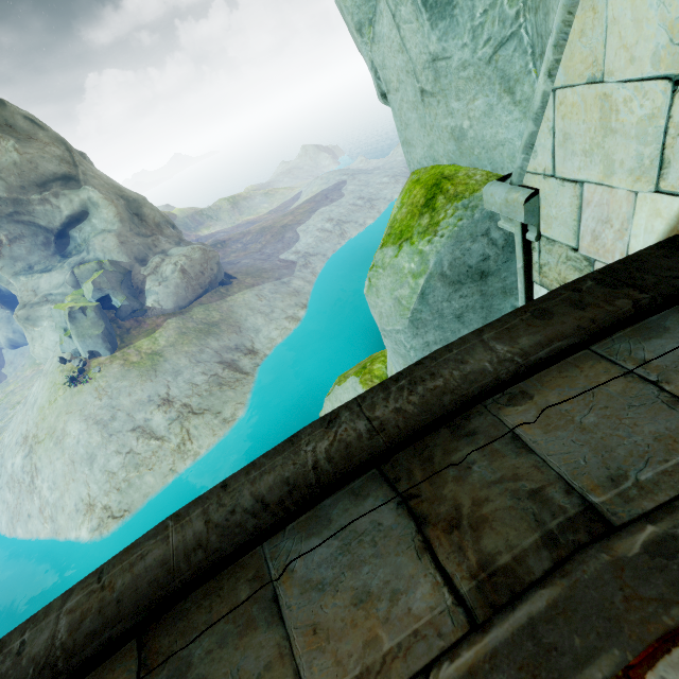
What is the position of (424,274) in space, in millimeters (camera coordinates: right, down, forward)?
(816, -623, 3244)

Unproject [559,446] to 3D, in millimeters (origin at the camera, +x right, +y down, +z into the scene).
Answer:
(670, 324, 1033)

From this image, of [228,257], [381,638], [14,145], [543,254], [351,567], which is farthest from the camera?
[228,257]

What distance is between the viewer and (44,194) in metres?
30.0

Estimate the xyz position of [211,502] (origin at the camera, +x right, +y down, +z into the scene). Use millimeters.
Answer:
(-467, 595, 1241)

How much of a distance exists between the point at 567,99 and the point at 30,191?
1631 inches

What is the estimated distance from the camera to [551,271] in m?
2.29

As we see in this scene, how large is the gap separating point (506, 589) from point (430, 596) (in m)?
0.19

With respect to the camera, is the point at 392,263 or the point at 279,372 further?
the point at 279,372

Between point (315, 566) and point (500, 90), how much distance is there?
330 centimetres

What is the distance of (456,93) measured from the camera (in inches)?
112

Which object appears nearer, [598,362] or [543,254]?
[598,362]

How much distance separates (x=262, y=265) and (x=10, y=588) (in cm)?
3340

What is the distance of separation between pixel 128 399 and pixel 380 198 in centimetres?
4142

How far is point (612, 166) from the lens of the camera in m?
1.56

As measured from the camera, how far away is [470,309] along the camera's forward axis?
350cm

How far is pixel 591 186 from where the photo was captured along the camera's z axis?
1.71 meters

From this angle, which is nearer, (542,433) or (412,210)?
(542,433)

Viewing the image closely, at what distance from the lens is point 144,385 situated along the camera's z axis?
25531 mm

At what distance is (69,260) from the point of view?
101 feet

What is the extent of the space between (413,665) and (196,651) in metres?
0.62

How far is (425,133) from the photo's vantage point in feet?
11.3

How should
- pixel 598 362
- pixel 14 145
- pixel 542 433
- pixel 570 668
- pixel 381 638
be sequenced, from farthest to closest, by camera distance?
pixel 14 145
pixel 598 362
pixel 542 433
pixel 381 638
pixel 570 668
